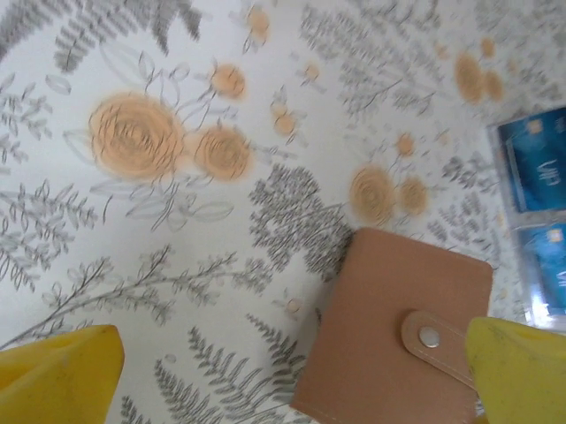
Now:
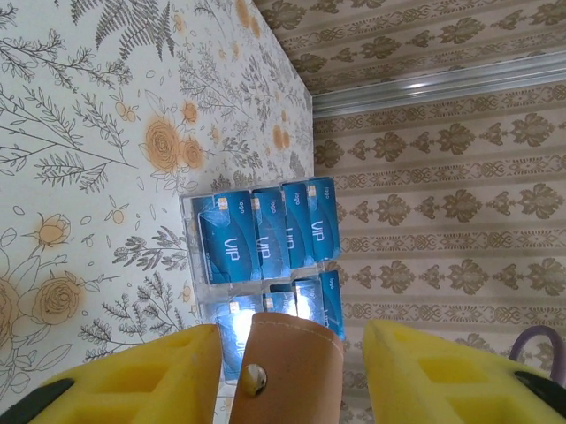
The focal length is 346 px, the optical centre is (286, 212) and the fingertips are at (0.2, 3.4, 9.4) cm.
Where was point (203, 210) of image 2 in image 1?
[512, 136]
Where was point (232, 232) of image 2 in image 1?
[548, 155]
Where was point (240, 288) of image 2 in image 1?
[559, 216]
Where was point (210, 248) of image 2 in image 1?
[522, 175]
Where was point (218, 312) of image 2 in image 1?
[535, 240]
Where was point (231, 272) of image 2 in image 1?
[547, 199]
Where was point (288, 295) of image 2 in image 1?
out of view
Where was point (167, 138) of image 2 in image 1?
[471, 72]
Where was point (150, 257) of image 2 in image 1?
[468, 177]
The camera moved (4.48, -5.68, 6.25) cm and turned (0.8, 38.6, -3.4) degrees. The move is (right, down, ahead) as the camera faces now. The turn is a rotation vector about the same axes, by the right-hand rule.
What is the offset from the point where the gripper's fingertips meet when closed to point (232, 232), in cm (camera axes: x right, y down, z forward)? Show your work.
In image 1: (548, 155)
Lens distortion: small
With the camera's turn undone = (548, 155) rotated by (-0.8, -38.6, 3.4) degrees = (279, 177)
Disparity in y = 177 − 232 = -55 px
Pixels from centre = 177 − 212 = -35 px
Depth = (focal length × move down − pixels from centre × move ahead) / disparity = (346 × (-5.68) − (-35) × 6.25) / (-55) = (-1965.28 − (-218.75)) / (-55) = -1746.53 / (-55) = 31.8 cm
Right of the camera = (x − centre x) × depth / focal length = (232 − 286) × 31.8 / 346 = -5.0 cm
Down from the camera = (y − centre y) × depth / focal length = (232 − 212) × 31.8 / 346 = 1.8 cm
Offset = (right, down, depth) − fingertips = (-5.0, 1.8, 31.8) − (0.2, 3.4, 9.4) = (-5.2, -1.6, 22.4) cm
Would closing now pinch that exact spot? no
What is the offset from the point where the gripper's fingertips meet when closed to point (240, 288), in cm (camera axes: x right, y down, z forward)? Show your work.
In image 1: (559, 216)
Lens distortion: small
With the camera's turn undone = (559, 216) rotated by (-0.8, -38.6, 3.4) degrees = (284, 226)
Disparity in y = 226 − 288 = -62 px
Pixels from centre = 226 − 212 = 14 px
Depth = (focal length × move down − pixels from centre × move ahead) / disparity = (346 × (-5.68) − 14 × 6.25) / (-62) = (-1965.28 − 87.5) / (-62) = -2052.78 / (-62) = 33.1 cm
Right of the camera = (x − centre x) × depth / focal length = (240 − 286) × 33.1 / 346 = -4.4 cm
Down from the camera = (y − centre y) × depth / focal length = (288 − 212) × 33.1 / 346 = 7.3 cm
Offset = (right, down, depth) − fingertips = (-4.4, 7.3, 33.1) − (0.2, 3.4, 9.4) = (-4.6, 3.9, 23.7) cm
Would closing now pinch that exact spot? no
